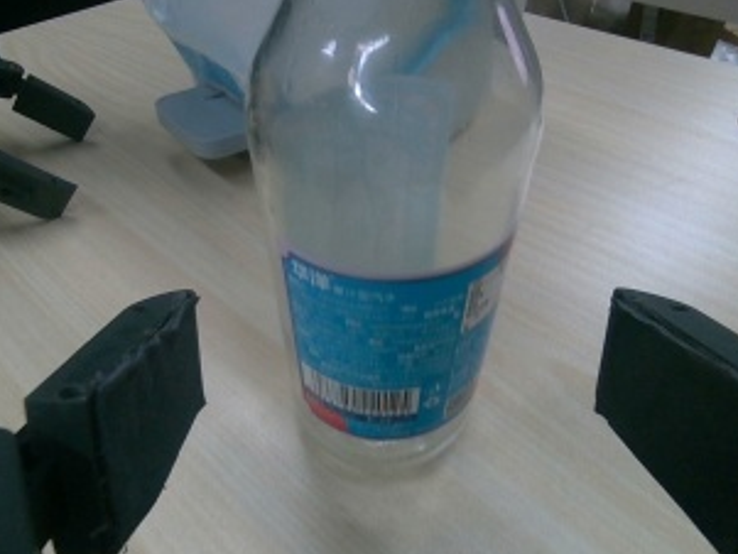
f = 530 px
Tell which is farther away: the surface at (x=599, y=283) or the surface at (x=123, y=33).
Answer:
Looks like the surface at (x=123, y=33).
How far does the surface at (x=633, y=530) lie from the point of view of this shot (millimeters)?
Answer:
The surface at (x=633, y=530) sits about 168 millimetres away.
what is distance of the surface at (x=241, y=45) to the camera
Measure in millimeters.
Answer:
232 millimetres, roughly.
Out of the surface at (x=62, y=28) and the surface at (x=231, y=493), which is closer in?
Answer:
It looks like the surface at (x=231, y=493) is nearer.
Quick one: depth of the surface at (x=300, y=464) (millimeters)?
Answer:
180 millimetres.
